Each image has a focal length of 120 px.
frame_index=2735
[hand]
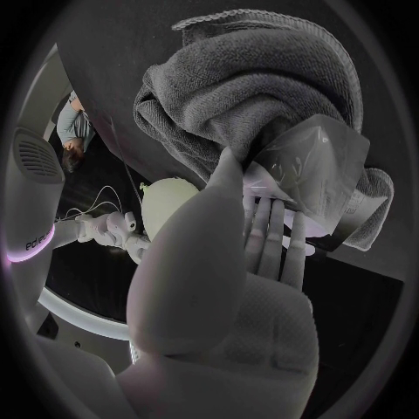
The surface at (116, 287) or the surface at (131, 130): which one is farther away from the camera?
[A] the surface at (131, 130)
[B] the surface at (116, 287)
[B]

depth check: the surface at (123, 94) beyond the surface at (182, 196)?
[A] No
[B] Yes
[A]

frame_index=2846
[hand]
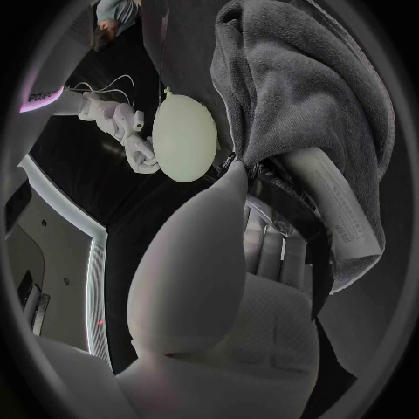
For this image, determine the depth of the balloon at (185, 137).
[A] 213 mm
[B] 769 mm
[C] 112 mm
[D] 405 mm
[A]

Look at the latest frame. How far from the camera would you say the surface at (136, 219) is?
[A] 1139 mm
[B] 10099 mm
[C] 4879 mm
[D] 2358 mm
[A]

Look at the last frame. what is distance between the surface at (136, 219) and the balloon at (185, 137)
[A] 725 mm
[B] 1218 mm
[B]

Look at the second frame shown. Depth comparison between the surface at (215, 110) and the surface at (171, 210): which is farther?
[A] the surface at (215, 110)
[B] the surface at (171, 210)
[B]

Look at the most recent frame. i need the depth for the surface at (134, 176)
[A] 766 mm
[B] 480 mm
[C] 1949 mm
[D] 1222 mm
[D]

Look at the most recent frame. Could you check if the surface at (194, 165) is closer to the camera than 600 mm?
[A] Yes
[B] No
[A]

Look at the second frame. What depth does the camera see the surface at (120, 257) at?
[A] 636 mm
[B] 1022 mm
[B]

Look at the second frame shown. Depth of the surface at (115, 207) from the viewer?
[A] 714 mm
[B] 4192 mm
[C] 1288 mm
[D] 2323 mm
[C]

